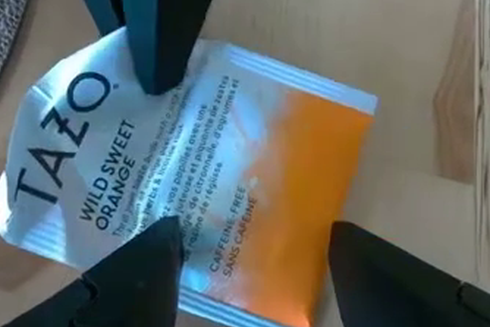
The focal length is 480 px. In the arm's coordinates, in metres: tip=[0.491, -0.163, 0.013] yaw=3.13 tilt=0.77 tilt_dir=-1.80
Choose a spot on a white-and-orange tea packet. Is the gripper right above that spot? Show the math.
White-and-orange tea packet: pixel (188, 195)
Spot straight below the gripper: (264, 245)
Error right in the image ~ -0.018 m
Error up in the image ~ 0.010 m
Image right, in the arm's axes = (cos(yaw), sin(yaw)) = (cos(3.13), sin(3.13)) = (-1.000, 0.012)
Image up, in the arm's axes = (-sin(yaw), cos(yaw)) = (-0.012, -1.000)
Move = error right * image right + error up * image up = -0.018 * (-1.000, 0.012) + 0.010 * (-0.012, -1.000) = (0.018, -0.010) m
New position = tip + move = (0.491, -0.163) + (0.018, -0.010) = (0.509, -0.173) m
Distance to move = sqrt(0.018**2 + (-0.010)**2) = 0.021 m
Lined up (within 0.02 m)? 0.021 >= 0.02, so no
